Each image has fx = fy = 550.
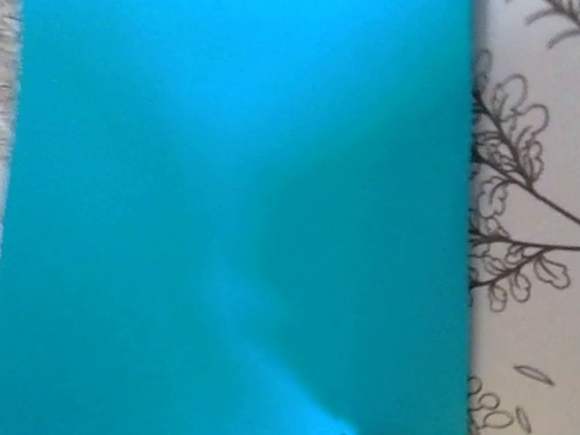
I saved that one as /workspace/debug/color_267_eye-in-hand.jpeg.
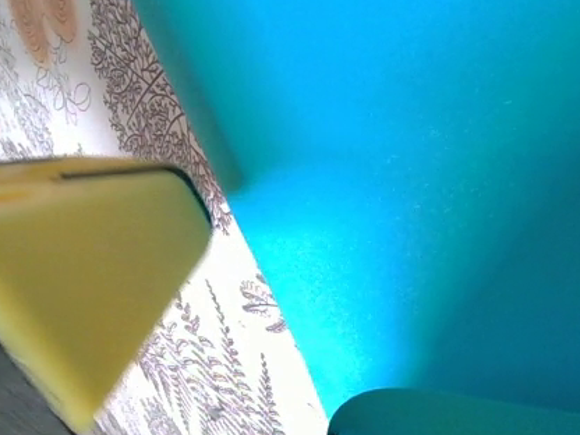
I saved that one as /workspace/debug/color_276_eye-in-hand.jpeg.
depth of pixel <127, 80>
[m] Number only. 0.155
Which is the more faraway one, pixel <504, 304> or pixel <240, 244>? pixel <240, 244>
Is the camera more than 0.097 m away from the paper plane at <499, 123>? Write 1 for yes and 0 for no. 0
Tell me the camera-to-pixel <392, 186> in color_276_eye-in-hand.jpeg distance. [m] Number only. 0.078
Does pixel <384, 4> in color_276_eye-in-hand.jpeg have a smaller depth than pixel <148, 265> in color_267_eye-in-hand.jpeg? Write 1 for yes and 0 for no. 1
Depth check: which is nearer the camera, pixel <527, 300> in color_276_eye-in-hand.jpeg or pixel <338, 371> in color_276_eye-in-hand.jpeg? pixel <527, 300> in color_276_eye-in-hand.jpeg
